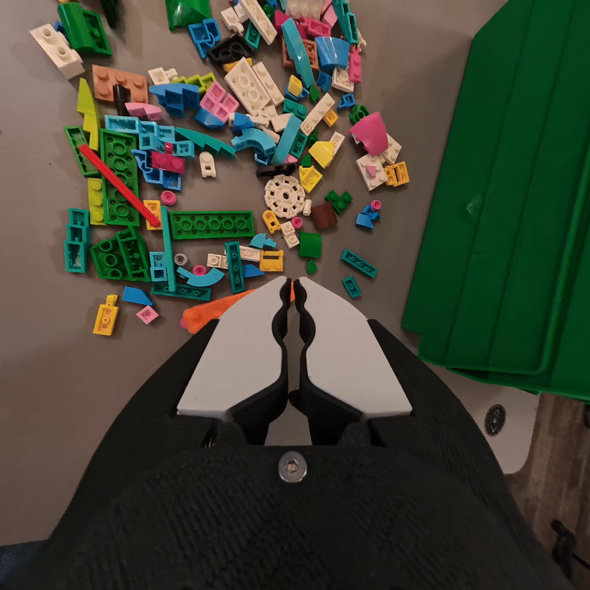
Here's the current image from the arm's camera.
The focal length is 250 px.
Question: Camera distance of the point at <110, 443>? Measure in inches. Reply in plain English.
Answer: Its depth is about 2.3 in.

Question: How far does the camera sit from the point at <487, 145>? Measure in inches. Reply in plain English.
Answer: 6.9 in.

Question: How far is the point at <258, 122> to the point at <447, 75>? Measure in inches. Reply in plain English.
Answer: That's roughly 7.2 in.

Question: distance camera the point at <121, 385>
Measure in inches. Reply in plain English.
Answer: Somewhere near 5.7 in.

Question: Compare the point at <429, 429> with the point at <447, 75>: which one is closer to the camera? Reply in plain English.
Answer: The point at <429, 429> is nearer the lens.

